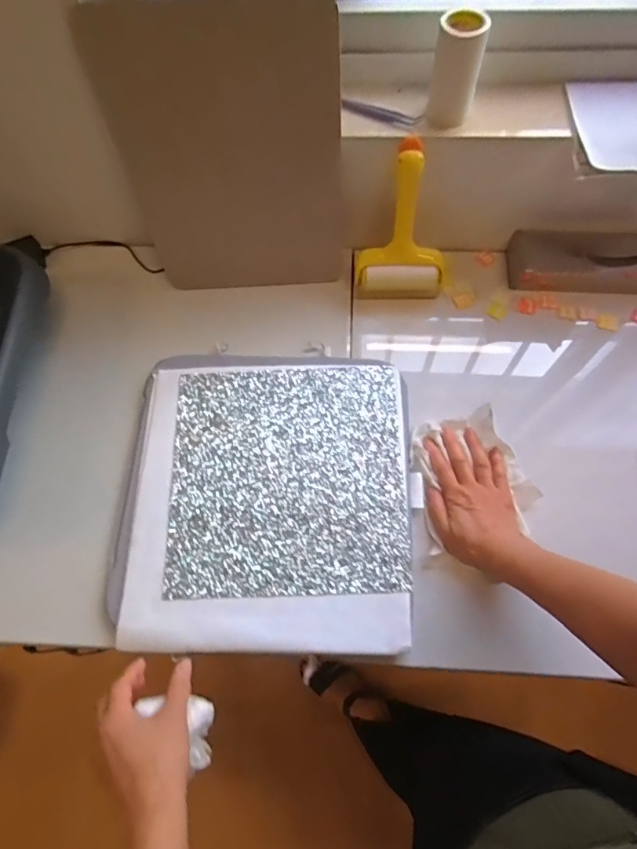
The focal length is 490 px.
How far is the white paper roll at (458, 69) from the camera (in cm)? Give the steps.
Edge pixels: (467, 8), (448, 129)
True size ≈ 14.1 cm
Size in the image = sqrt((467 - 448)^2 + (129 - 8)^2) = 122 px
Depth = focal length * true size / size in the image = 490 * 14.1 / 122 = 56.6 cm
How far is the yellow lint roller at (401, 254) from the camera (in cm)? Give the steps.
Edge pixels: (407, 136), (407, 298)
True size ≈ 22.3 cm
Size in the image = 298 - 136 = 162 px
Depth = focal length * true size / size in the image = 490 * 22.3 / 162 = 67.5 cm
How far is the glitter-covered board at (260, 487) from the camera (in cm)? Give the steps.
Edge pixels: (121, 510), (410, 508)
True size ≈ 37.1 cm
Size in the image = sqrt((410 - 121)^2 + (510 - 508)^2) = 289 px
Depth = focal length * true size / size in the image = 490 * 37.1 / 289 = 62.9 cm
